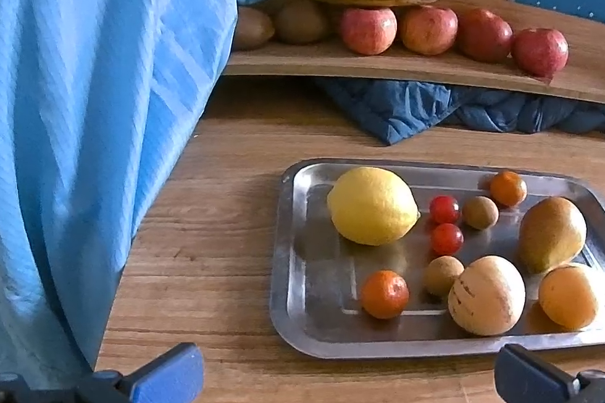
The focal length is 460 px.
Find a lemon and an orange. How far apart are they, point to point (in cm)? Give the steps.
Lemon: pixel (371, 205), depth ≈ 31.1 cm
Orange: pixel (568, 297), depth ≈ 28.2 cm
Offset across the image ≈ 14.6 cm
Depth offset = 31.1 - 28.2 = 2.9 cm
Straight-line distance = √(offset across the image² + depth offset²) = √(14.6² + 2.9²) = 14.9 cm
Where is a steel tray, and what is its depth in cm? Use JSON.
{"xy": [296, 302], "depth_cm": 29.0}
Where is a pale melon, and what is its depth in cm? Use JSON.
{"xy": [486, 295], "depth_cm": 26.1}
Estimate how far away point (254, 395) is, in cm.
24.0
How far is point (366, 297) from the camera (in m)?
0.281
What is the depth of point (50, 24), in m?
0.219
